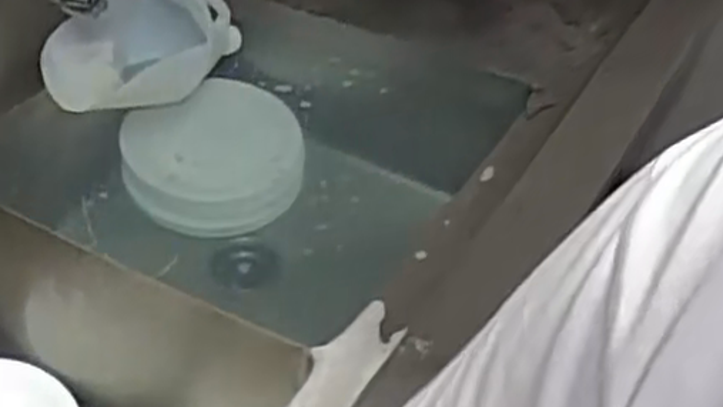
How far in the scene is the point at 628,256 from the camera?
0.280m

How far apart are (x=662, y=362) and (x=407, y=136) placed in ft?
3.519

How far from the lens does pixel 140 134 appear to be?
1215mm

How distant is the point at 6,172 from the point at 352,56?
0.470 metres

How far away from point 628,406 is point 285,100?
106.4cm

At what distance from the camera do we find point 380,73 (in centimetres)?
128.9

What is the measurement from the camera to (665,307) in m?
0.258

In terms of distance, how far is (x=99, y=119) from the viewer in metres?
1.188

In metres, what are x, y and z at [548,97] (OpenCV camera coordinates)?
(0.206, -0.117, 1.186)

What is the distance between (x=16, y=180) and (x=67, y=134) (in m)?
0.088

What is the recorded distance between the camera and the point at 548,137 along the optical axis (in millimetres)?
1126

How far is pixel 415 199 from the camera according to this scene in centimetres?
122.1

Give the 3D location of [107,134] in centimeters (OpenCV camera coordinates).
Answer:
(-31.7, -8.7, 121.0)

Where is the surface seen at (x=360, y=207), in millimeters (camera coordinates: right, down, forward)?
(-4, 6, 1180)

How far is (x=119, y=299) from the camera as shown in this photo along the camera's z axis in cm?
98.5

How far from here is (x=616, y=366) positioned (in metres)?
0.263

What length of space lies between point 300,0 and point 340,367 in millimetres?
727

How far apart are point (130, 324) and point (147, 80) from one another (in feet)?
1.102
